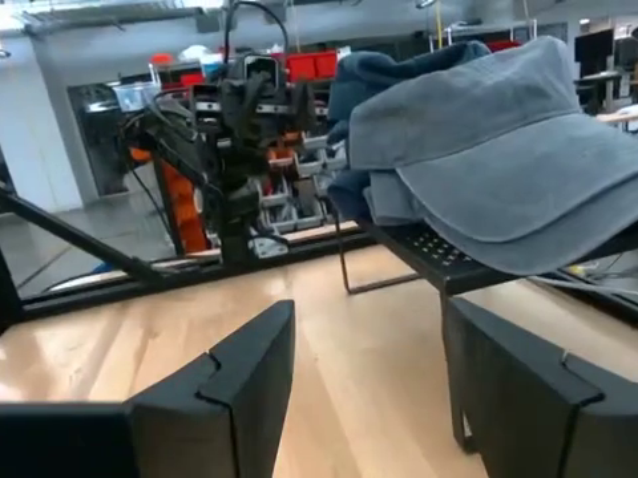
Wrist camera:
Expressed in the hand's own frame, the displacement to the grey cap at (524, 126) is 4.8 in to the right, 1.1 in up and 7.9 in forward.
